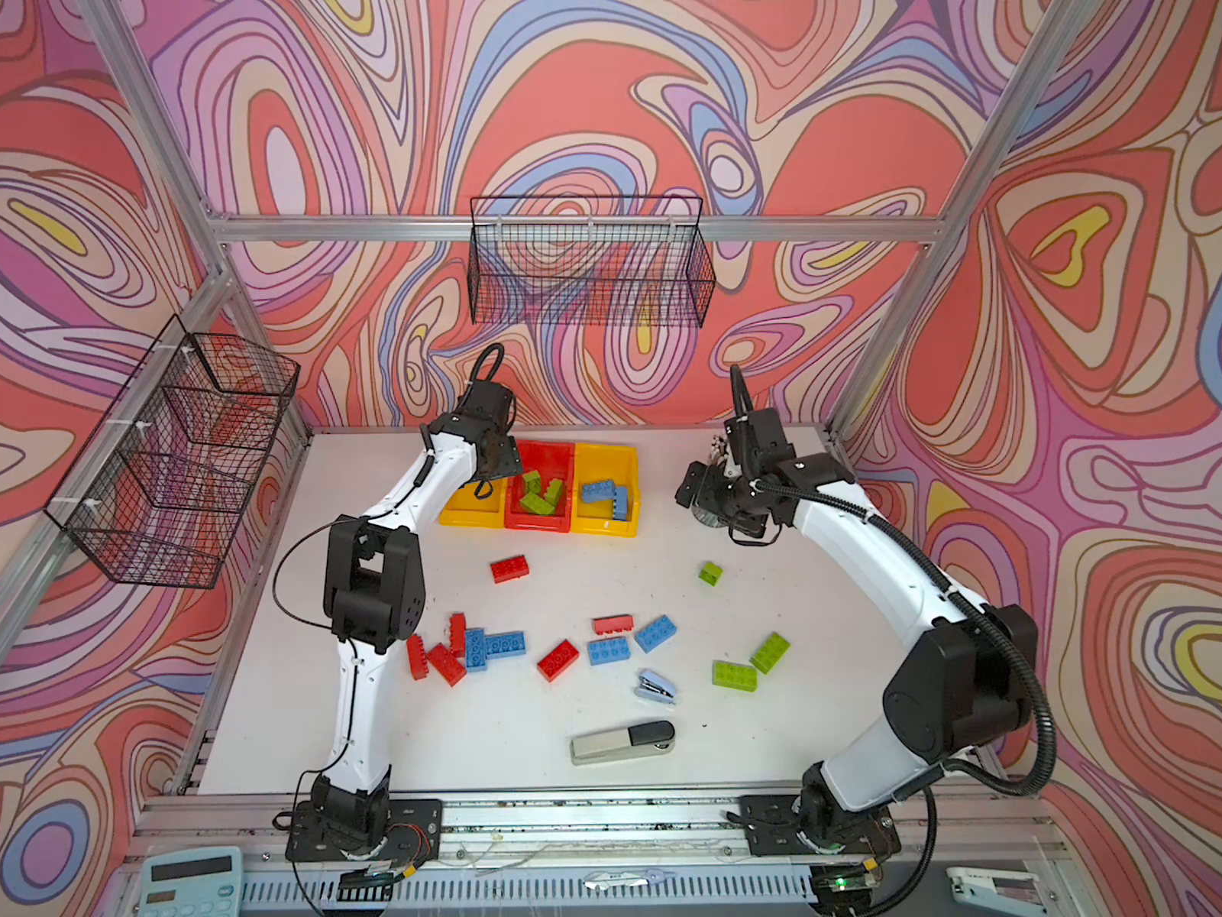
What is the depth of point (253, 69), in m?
0.78
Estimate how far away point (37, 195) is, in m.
0.63
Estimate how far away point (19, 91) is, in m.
0.61
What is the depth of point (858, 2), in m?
0.74
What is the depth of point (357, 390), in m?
1.21
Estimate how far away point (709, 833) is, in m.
0.76
